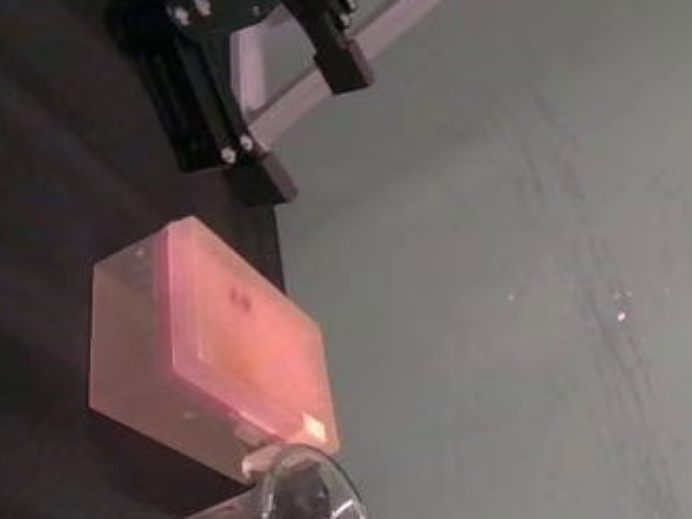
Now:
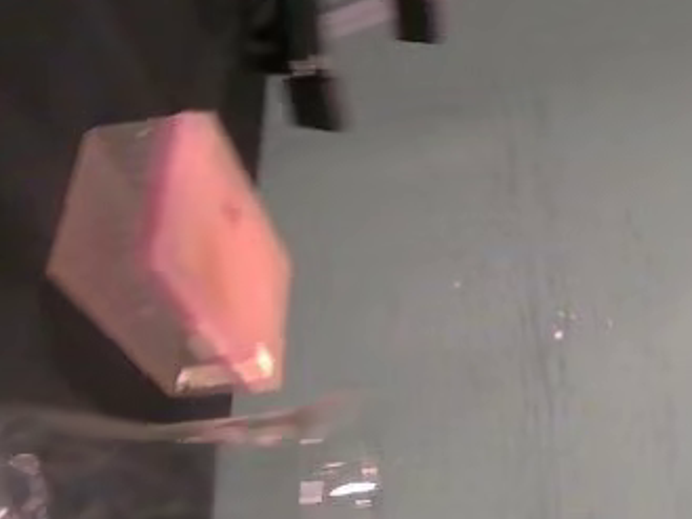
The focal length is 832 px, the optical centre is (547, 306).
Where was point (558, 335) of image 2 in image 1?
[621, 316]
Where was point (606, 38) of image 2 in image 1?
[588, 14]
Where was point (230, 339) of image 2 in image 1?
[274, 418]
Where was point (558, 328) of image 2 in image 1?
[619, 310]
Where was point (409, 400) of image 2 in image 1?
[496, 419]
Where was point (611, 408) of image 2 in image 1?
[691, 373]
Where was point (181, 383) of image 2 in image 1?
[247, 470]
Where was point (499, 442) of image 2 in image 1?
[592, 435]
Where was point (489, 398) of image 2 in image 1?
[570, 396]
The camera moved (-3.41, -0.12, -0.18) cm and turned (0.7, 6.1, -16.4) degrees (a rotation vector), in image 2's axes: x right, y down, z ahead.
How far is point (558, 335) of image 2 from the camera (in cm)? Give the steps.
Match in image 1: (621, 316)
Lens distortion: small
Corrected for the turn = (621, 316) rotated by (-0.7, -6.1, 16.4) degrees = (526, 334)
Disparity in x = 526 - 558 = -32 px
Pixels from centre = 526 - 547 = -21 px
Depth = (focal length * move right - pixels from centre * move ahead) / disparity = (832 * (-3.41) - (-21) * (-0.18)) / (-32) = (-2837.12 - 3.78) / (-32) = -2840.9 / (-32) = 88.8 cm
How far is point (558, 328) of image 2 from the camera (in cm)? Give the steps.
Match in image 1: (619, 310)
Lens distortion: small
Corrected for the turn = (619, 310) rotated by (-0.7, -6.1, 16.4) degrees = (526, 328)
Disparity in x = 526 - 558 = -32 px
Pixels from centre = 526 - 547 = -21 px
Depth = (focal length * move right - pixels from centre * move ahead) / disparity = (832 * (-3.41) - (-21) * (-0.18)) / (-32) = (-2837.12 - 3.78) / (-32) = -2840.9 / (-32) = 88.8 cm
